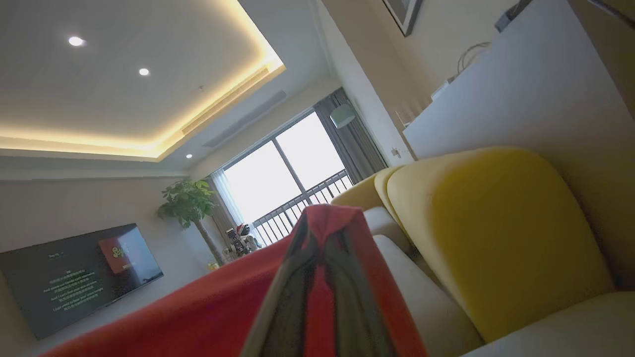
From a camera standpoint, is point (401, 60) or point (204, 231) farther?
point (204, 231)

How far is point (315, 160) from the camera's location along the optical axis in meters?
4.207

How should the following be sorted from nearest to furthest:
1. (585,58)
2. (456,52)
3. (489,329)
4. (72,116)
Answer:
1. (585,58)
2. (489,329)
3. (456,52)
4. (72,116)

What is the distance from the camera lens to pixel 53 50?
1672 mm

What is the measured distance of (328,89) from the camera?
380.2 cm

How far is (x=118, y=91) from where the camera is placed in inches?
92.98

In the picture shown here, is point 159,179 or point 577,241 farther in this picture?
point 159,179

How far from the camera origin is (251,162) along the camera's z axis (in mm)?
4477

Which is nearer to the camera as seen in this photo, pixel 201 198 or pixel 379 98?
pixel 379 98

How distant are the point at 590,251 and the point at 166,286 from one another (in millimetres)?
3549

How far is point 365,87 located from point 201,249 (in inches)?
128.36

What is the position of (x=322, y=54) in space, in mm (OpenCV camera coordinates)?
(54, -1862, 3142)

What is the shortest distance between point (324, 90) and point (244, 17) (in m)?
1.710

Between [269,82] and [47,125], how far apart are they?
2316 mm

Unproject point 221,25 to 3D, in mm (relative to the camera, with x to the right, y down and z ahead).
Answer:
(-913, -1638, 2262)

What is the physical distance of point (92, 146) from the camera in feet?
9.196

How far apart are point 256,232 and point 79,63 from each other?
324.8 centimetres

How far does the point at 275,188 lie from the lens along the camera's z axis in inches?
174.12

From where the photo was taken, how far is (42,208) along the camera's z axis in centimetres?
214.5

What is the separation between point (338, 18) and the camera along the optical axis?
6.084 feet

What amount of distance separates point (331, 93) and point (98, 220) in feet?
11.230

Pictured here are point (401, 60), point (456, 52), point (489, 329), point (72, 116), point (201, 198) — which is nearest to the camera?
point (489, 329)

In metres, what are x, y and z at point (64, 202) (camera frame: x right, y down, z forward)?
(-2.539, 0.037, 2.351)
